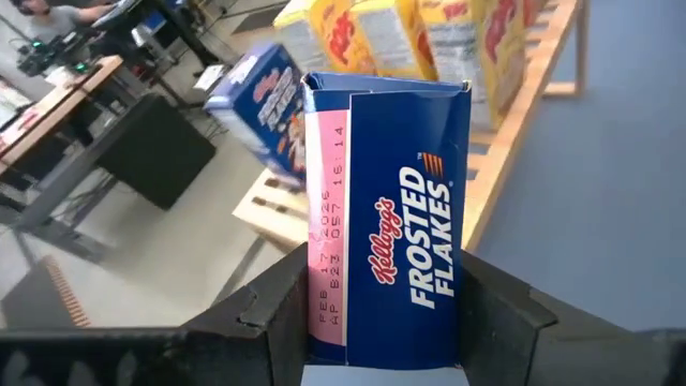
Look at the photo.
Looking through the camera, the point at column 220, row 241 is about 2.0m away.
The segment joining the point at column 220, row 241 and the point at column 101, row 250 has a length of 1.3m.
The distance between the lens and the point at column 58, row 228 is 2.5m.
